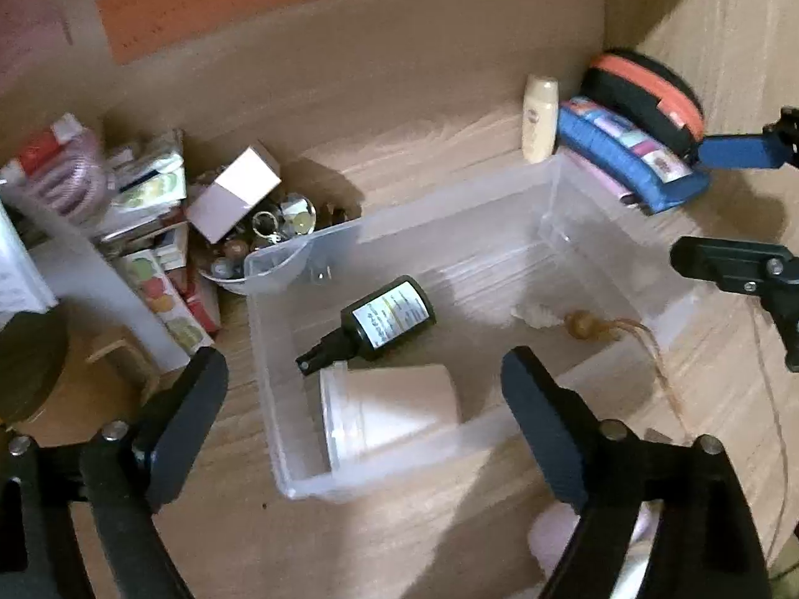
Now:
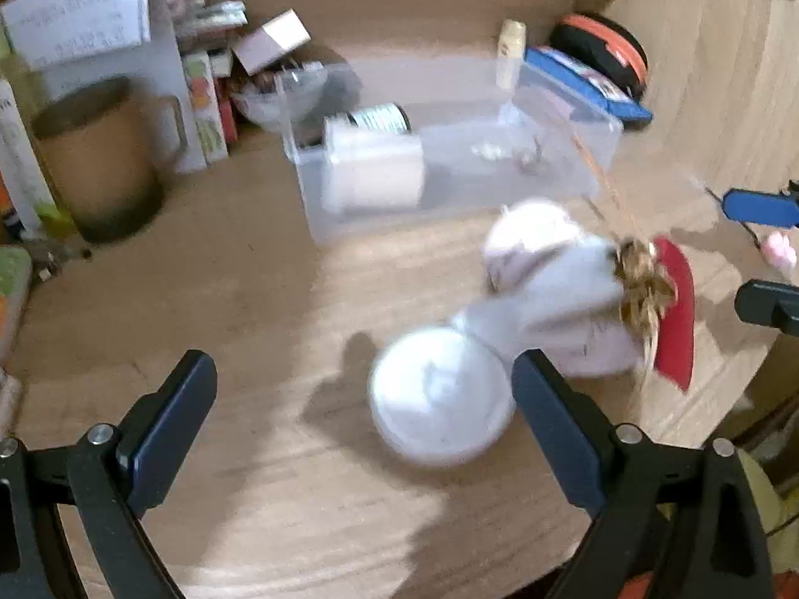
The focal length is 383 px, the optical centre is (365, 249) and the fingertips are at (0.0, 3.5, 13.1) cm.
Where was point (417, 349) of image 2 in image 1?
out of view
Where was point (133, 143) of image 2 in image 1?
[90, 397]
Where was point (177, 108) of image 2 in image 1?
[130, 336]
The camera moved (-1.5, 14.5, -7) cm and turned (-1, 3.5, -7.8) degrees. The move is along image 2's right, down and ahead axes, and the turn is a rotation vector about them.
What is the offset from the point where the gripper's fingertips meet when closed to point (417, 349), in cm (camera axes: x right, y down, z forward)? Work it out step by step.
Match in image 1: out of view, so can't triangulate
Depth ≈ 16.7 cm
Right of the camera = (x - centre x) * depth / focal length = (417 - 365) * 16.7 / 383 = 2.3 cm
Down from the camera = (y - centre y) * depth / focal length = (349 - 249) * 16.7 / 383 = 4.4 cm
From the fingertips = (right, down, depth) - fingertips = (2.3, 4.4, 16.7) - (0.0, 3.5, 13.1) = (2.3, 0.9, 3.6) cm
Would closing now pinch that exact spot? no
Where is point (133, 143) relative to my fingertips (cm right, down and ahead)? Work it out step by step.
Match in image 1: (90, 397)
Lens distortion: too large to triangulate
Depth ≈ 24.0 cm
Right of the camera ≈ -17.3 cm
Down from the camera ≈ -7.9 cm
From the fingertips = (right, down, depth) - fingertips = (-17.3, -7.9, 24.0) - (0.0, 3.5, 13.1) = (-17.3, -11.4, 10.9) cm
Would closing now pinch that exact spot? no
